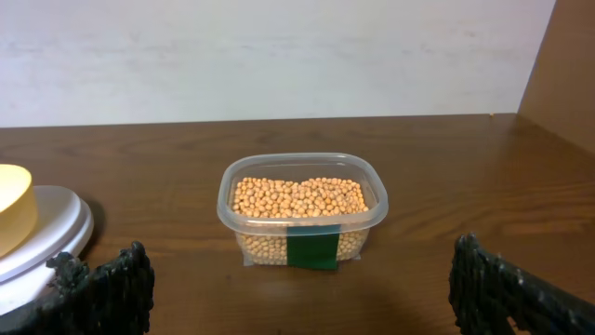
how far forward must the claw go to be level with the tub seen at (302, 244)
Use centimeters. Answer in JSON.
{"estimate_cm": 14.6}
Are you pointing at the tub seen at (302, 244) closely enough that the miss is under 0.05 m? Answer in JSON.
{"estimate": false}
